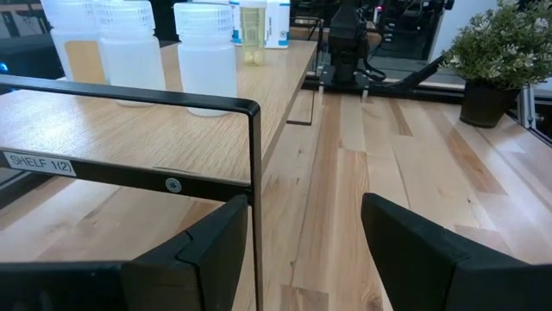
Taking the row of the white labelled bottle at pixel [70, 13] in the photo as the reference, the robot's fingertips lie below it.
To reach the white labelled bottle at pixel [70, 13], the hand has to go left.
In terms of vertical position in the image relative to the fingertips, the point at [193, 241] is further down.
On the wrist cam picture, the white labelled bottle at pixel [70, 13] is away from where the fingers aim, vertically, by 0.083 metres up.
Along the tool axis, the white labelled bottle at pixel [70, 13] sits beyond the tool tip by 0.104 metres.
